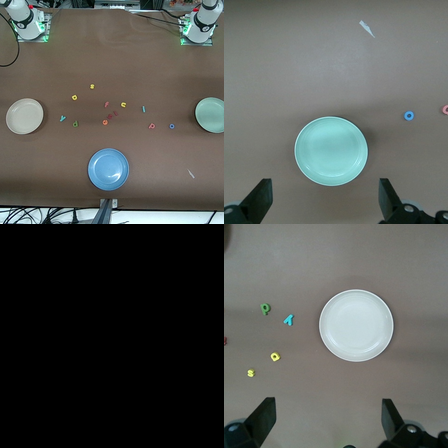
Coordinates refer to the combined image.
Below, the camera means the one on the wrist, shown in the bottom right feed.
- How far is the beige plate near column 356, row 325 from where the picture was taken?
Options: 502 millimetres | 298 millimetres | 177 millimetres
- 502 millimetres
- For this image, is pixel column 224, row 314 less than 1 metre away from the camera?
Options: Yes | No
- Yes
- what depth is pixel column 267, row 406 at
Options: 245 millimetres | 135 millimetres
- 135 millimetres
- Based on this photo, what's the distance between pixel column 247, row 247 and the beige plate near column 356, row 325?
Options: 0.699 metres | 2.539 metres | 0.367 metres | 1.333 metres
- 0.367 metres
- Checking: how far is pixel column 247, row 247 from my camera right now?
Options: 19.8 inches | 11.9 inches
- 19.8 inches
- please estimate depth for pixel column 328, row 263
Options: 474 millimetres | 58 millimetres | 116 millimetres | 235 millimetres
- 474 millimetres
